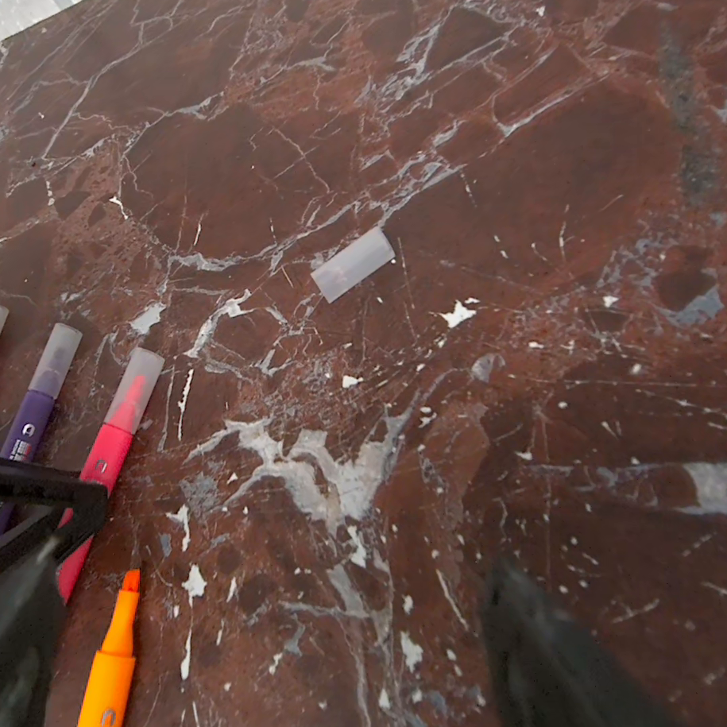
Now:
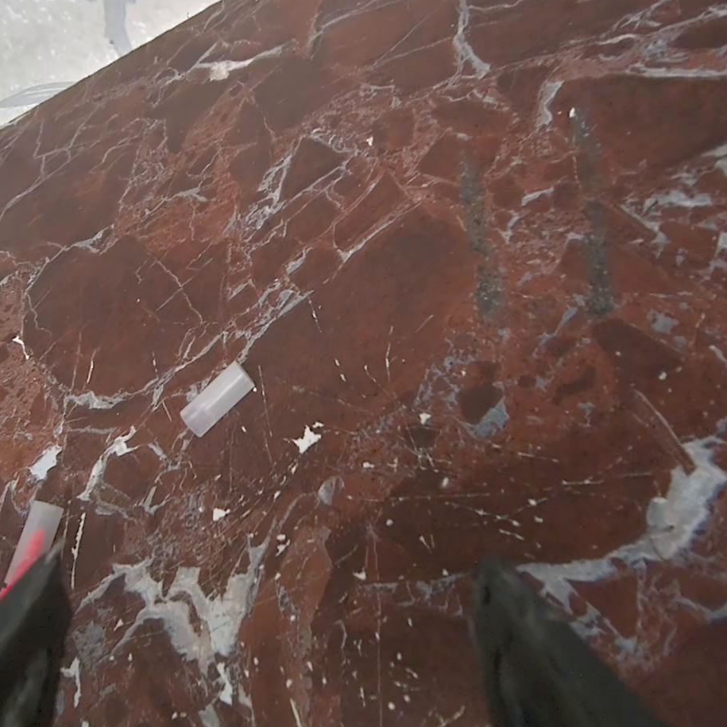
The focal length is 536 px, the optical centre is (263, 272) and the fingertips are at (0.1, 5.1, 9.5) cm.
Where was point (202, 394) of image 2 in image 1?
[330, 262]
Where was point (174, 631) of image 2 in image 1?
[297, 490]
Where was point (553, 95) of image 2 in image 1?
out of view
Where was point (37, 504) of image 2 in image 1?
[140, 354]
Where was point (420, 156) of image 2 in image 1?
[607, 27]
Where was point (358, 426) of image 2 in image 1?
[523, 304]
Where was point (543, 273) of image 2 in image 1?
out of view
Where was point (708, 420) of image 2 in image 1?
out of view
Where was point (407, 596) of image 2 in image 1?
[584, 481]
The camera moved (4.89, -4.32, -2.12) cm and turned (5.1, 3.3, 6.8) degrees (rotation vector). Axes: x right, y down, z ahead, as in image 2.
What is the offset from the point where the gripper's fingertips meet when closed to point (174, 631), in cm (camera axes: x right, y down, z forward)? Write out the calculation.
Same point in image 1: (297, 490)
Lens distortion: small
Without the rotation = (297, 490) rotated by (-5.1, -3.3, -6.8) degrees = (296, 543)
Shift in x = 296 - 174 = 122 px
Pixels from centre = 296 - 263 = 33 px
Depth = (focal length * move right - pixels from centre * move ahead) / shift = (536 * 4.89 - 33 * (-2.12)) / 122 = (2621.04 - (-69.96)) / 122 = 2691 / 122 = 22.1 cm
Right of the camera: about -3.7 cm
Down from the camera: about 13.8 cm
From the fingertips = (right, down, depth) - fingertips = (-3.7, 13.8, 22.1) - (0.1, 5.1, 9.5) = (-3.8, 8.7, 12.6) cm
Is that point where the fingertips would close? no
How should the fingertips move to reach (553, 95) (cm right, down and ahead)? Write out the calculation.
Same point in image 1: out of view, so can't triangulate
Depth by eye: about 27.3 cm
Right of the camera: about 14.8 cm
Down from the camera: about -8.4 cm
From the fingertips = (right, down, depth) - fingertips = (14.8, -8.4, 27.3) - (0.1, 5.1, 9.5) = (14.7, -13.5, 17.8) cm
Is that point where the fingertips would close? no
